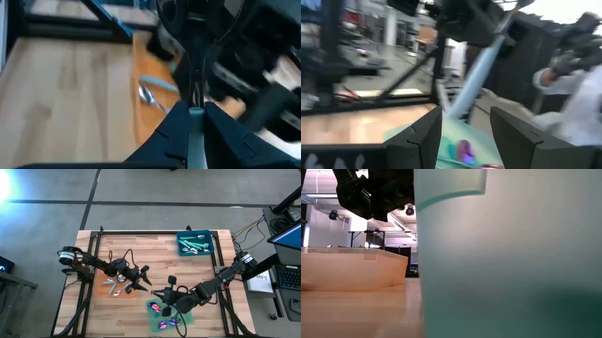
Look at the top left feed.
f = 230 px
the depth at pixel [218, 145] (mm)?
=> 75 millimeters
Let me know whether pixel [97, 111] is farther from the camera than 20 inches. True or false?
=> false
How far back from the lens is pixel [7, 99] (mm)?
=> 423 millimeters
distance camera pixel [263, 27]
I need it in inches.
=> 7.8 inches
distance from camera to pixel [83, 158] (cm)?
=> 36.7 centimeters
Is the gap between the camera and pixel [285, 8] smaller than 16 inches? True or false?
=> true
